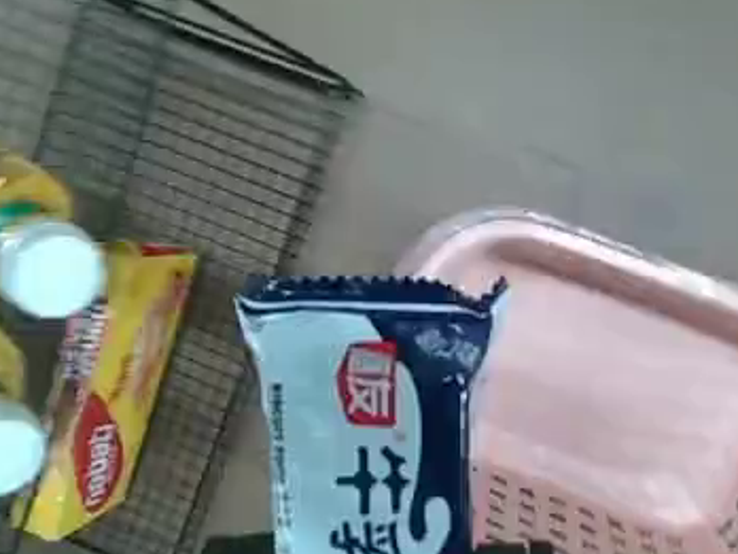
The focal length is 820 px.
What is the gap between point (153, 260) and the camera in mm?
542

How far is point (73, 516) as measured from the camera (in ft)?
1.82

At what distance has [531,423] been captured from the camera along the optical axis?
582 mm

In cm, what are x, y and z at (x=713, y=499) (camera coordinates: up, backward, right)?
(-16.0, -56.3, 24.8)

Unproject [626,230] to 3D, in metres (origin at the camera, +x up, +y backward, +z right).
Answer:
(0.033, -0.568, 0.182)

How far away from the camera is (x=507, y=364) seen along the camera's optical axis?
0.58 meters

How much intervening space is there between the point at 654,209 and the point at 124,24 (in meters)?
0.40

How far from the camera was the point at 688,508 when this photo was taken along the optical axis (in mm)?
568

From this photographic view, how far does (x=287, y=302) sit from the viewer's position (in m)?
0.12

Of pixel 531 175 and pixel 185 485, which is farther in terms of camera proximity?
pixel 185 485

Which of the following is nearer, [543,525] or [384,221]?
[543,525]

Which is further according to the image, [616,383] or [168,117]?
[168,117]

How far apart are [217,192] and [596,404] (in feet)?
1.03

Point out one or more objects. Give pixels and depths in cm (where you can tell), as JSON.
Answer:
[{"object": "wire shelf", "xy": [153, 117]}, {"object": "packet", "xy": [365, 480], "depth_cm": 12.0}]

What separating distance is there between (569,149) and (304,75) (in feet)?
0.64

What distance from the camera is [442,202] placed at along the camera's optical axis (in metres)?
0.59

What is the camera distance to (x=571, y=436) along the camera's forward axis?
578 millimetres

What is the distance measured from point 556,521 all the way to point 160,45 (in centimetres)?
43.3
